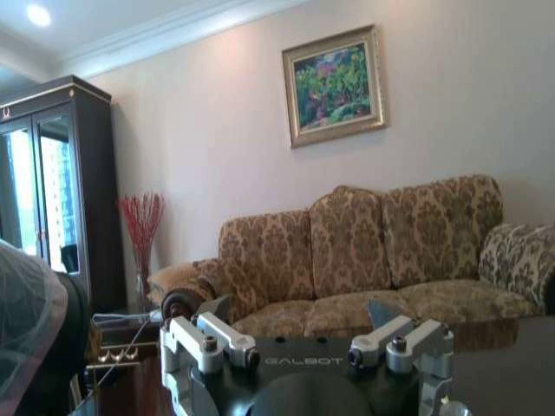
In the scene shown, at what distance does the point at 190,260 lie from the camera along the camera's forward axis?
2640 millimetres

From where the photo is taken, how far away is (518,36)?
2.129 meters

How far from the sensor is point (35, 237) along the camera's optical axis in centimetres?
255.2

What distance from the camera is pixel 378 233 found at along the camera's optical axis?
2.030 m

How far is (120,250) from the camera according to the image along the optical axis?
2.785 m

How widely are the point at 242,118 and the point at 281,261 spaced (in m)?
1.093

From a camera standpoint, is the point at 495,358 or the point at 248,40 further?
the point at 248,40

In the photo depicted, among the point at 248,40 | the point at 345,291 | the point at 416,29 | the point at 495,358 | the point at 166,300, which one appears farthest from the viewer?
the point at 248,40

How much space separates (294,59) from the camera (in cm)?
246.6

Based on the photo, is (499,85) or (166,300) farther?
(499,85)

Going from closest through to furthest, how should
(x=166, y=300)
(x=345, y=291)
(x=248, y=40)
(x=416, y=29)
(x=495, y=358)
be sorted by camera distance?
(x=495, y=358) → (x=166, y=300) → (x=345, y=291) → (x=416, y=29) → (x=248, y=40)

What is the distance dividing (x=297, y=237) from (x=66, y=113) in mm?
2196

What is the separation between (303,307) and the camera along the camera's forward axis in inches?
73.36

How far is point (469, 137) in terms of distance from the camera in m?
2.187

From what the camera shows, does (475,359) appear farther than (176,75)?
No

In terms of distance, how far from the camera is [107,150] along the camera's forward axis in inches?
109.08

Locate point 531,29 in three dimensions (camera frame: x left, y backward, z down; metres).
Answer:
(-1.885, -2.112, -1.034)

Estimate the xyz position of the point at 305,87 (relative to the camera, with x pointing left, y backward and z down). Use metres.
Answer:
(-0.222, -2.454, -0.820)

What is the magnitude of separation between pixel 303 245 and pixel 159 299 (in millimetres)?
1154

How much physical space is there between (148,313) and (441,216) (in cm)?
215.8

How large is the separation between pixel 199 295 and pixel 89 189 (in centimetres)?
157.8

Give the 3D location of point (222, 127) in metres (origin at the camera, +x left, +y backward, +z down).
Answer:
(0.539, -2.631, -0.594)

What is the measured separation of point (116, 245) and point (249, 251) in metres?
1.473
